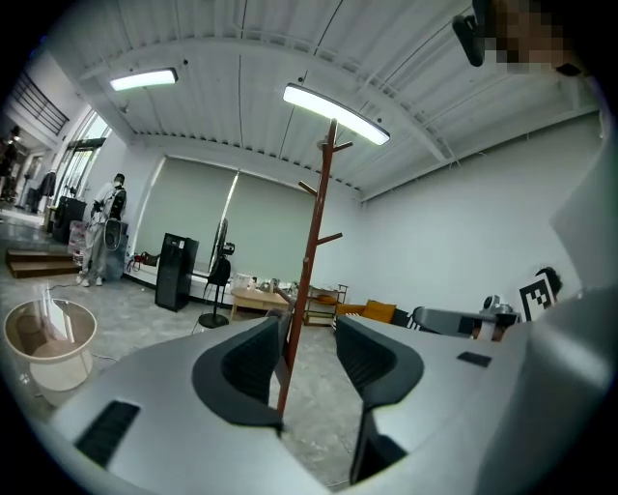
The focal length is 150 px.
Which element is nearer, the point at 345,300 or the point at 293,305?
the point at 293,305

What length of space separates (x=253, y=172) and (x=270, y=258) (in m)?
1.72

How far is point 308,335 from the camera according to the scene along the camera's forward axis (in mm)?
1981

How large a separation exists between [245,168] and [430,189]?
3.22 metres

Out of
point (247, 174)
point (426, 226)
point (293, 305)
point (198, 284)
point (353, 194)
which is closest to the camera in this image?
point (293, 305)

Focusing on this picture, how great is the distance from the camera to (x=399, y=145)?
163.7 cm

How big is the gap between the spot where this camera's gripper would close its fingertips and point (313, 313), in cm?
259.9

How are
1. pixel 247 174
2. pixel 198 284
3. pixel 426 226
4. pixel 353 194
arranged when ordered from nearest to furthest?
pixel 426 226 < pixel 198 284 < pixel 247 174 < pixel 353 194

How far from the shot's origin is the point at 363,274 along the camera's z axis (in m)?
2.76

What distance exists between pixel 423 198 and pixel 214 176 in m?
3.71

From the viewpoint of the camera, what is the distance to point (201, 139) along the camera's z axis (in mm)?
2040

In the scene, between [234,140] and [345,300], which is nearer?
[234,140]

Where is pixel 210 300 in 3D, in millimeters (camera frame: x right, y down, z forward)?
(-1710, 922, 2150)

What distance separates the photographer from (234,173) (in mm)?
2525

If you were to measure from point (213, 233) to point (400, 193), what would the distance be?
345.9cm

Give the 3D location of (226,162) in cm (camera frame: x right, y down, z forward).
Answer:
(-160.5, -161.0, 234.6)

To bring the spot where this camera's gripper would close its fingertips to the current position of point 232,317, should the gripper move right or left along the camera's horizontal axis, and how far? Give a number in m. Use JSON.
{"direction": "left", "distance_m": 1.111}

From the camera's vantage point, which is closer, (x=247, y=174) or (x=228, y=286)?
(x=228, y=286)

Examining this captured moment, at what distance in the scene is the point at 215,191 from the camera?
7.857ft

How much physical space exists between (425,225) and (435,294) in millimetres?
975

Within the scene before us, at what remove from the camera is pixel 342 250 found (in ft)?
9.97

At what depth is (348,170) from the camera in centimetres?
256.1

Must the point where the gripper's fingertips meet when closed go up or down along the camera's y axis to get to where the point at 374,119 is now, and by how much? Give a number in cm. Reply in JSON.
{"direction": "up", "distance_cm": 161.9}

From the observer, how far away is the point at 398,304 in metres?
1.90

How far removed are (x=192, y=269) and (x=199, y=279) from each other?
327 mm

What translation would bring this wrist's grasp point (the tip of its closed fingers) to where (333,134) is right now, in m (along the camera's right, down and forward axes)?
(0.094, -0.540, 0.428)

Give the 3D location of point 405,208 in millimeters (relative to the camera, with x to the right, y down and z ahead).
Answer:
(1609, -653, 2179)
